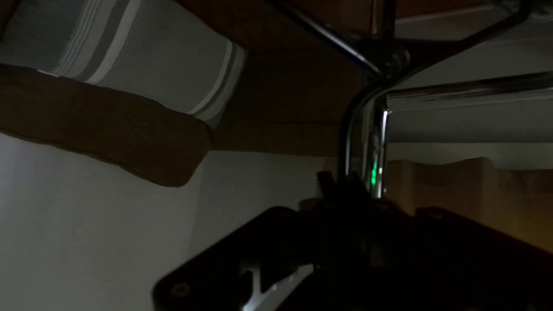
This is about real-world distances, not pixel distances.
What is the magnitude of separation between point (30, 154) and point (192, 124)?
0.53m

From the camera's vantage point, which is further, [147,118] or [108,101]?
[147,118]

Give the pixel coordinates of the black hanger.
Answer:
[454,50]

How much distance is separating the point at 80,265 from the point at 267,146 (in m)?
0.84

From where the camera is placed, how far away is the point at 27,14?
25.34 inches

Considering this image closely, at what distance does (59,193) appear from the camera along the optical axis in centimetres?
112.4

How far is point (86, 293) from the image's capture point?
1218mm

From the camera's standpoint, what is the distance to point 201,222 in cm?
164.8

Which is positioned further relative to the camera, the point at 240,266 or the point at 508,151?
the point at 508,151

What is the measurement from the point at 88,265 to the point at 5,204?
1.225 feet

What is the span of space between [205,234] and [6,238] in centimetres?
79.8

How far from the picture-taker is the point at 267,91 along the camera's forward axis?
1.07 metres

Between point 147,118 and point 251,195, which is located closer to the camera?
point 147,118

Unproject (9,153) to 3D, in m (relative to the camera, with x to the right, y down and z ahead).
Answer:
(-0.846, -0.010, 0.997)

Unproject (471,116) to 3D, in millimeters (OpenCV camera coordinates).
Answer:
(709, -147, 1168)

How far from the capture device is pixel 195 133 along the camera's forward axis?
3.763ft

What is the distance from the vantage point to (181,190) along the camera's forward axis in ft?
5.19

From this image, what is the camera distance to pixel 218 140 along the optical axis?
3.991ft
